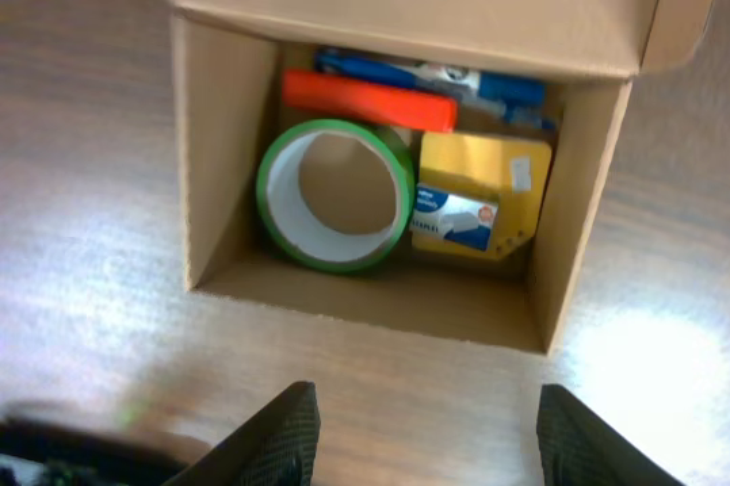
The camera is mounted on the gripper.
<question>What width must the gripper clear to close on the green tape roll near x=332, y=251 in m? Answer in JSON.</question>
<answer>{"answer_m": 0.091}</answer>
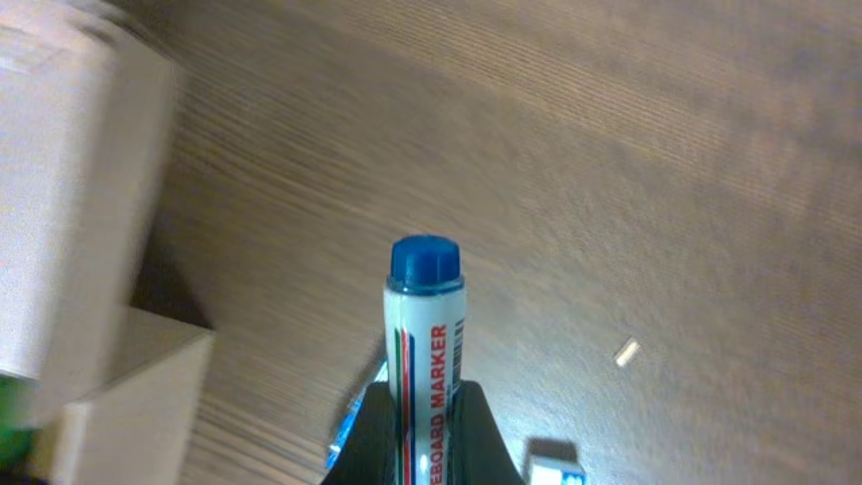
<question>What width must the gripper clear to close on the blue cap near x=426, y=255 in m? Answer in JSON.</question>
<answer>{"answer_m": 0.012}</answer>
